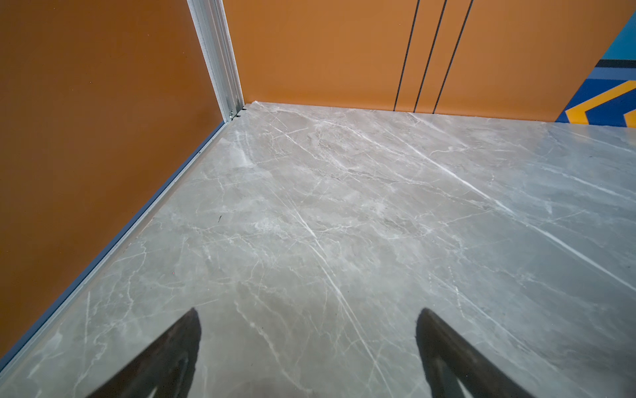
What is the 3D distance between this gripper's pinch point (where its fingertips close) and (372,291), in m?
0.113

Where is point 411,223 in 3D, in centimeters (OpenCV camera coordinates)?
(10.8, 2.8, 23.6)

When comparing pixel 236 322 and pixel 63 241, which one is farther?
pixel 63 241

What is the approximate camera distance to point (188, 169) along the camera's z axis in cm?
32.6

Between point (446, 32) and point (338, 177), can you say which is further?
point (446, 32)

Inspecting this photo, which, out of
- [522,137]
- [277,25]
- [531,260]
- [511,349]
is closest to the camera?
[511,349]

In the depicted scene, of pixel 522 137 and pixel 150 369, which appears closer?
pixel 150 369

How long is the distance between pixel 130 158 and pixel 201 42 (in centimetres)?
23.6

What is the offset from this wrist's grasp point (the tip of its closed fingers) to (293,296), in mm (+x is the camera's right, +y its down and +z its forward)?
(-13, 30, 95)

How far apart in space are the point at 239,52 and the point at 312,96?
16.0 centimetres

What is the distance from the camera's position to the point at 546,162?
0.978 feet

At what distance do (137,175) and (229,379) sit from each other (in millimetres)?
256

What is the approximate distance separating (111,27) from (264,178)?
22.8cm

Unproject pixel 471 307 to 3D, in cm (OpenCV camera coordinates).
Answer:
(12.9, 8.4, 17.8)

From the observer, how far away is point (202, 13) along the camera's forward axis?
372mm

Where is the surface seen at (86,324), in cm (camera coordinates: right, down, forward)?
(-18.0, 9.8, 18.0)

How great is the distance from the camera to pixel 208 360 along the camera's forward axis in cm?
16.1

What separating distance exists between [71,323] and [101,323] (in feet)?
0.085

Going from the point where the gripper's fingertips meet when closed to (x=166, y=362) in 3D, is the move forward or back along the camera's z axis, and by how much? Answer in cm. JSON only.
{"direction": "back", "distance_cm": 2.3}

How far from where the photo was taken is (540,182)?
0.271m

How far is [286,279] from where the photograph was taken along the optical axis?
0.655 feet

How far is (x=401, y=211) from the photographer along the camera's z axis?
24.8 centimetres

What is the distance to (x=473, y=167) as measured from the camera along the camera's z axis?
29.5cm

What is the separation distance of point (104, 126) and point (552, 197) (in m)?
0.509

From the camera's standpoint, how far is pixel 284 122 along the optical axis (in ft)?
1.306

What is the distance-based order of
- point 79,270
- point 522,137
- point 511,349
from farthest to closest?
point 522,137, point 79,270, point 511,349

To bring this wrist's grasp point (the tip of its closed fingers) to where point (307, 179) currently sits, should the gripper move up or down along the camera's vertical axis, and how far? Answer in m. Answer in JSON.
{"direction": "up", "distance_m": 0.069}
